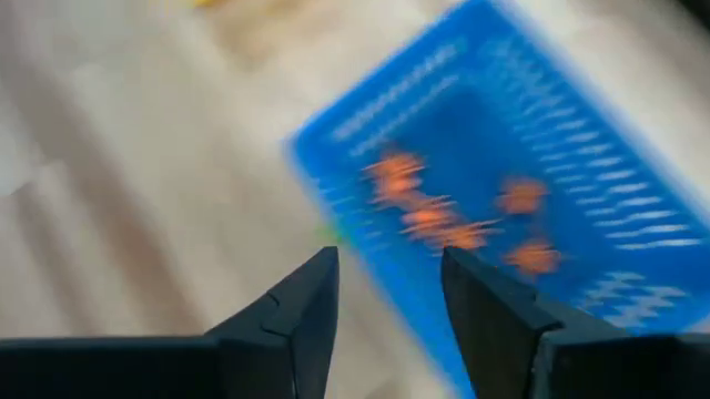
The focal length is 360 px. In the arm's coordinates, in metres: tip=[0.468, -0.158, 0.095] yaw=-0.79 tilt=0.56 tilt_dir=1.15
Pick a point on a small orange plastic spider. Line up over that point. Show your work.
Small orange plastic spider: at (427, 220)
Spot straight below the gripper: (417, 259)
Gap right in the image ~ 0.006 m
Gap up in the image ~ 0.022 m
Image right, in the arm's axes = (cos(yaw), sin(yaw)) = (cos(-0.79), sin(-0.79)) = (0.704, -0.710)
Image up, in the arm's axes = (-sin(yaw), cos(yaw)) = (0.710, 0.704)
Move = gap right * image right + gap up * image up = 0.006 * (0.704, -0.710) + 0.022 * (0.710, 0.704) = (0.020, 0.011) m
Target = tip + move = (0.468, -0.158) + (0.020, 0.011) = (0.488, -0.147) m
Distance to move = sqrt(0.020**2 + 0.011**2) = 0.023 m
Lined up already (within 0.02 m)? 0.023 >= 0.02, so no
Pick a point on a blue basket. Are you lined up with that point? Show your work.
Blue basket: at (469, 100)
Spot straight below the gripper: (417, 259)
Gap right in the image ~ 0.031 m
Gap up in the image ~ 0.089 m
Image right, in the arm's axes = (cos(yaw), sin(yaw)) = (cos(-0.79), sin(-0.79)) = (0.704, -0.710)
Image up, in the arm's axes = (-sin(yaw), cos(yaw)) = (0.710, 0.704)
Move = gap right * image right + gap up * image up = 0.031 * (0.704, -0.710) + 0.089 * (0.710, 0.704) = (0.085, 0.041) m
Target = tip + move = (0.468, -0.158) + (0.085, 0.041) = (0.553, -0.117) m
Distance to move = sqrt(0.085**2 + 0.041**2) = 0.094 m
Lined up (within 0.02 m)? 0.094 >= 0.02, so no
